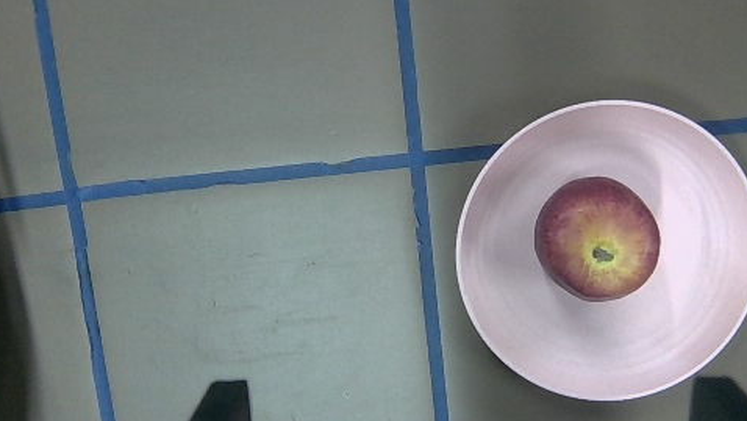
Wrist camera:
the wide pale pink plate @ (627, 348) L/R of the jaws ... Right.
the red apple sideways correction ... 9 centimetres right.
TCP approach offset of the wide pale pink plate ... 33 centimetres.
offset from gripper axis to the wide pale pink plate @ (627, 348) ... 13 centimetres right, 12 centimetres down.
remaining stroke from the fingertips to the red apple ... 27 centimetres.
